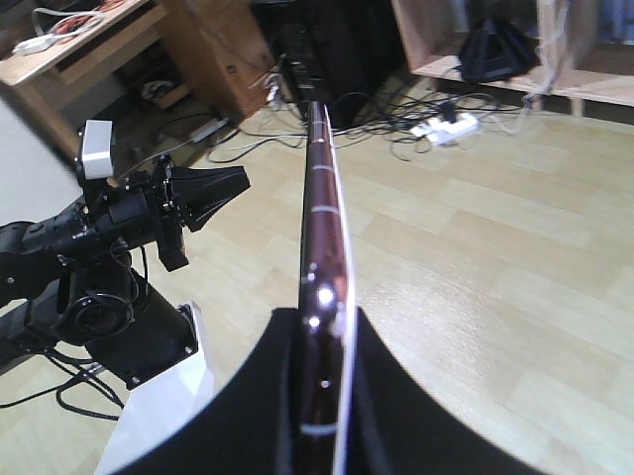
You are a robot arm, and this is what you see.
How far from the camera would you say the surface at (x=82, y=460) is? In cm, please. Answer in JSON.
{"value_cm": 142.5}

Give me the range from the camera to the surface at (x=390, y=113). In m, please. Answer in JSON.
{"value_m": 2.099}

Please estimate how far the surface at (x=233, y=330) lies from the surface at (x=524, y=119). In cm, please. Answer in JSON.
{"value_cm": 126.5}

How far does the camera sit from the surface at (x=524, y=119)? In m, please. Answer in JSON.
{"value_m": 1.782}

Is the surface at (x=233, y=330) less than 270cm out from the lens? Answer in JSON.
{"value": true}

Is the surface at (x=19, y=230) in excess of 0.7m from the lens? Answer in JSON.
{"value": false}

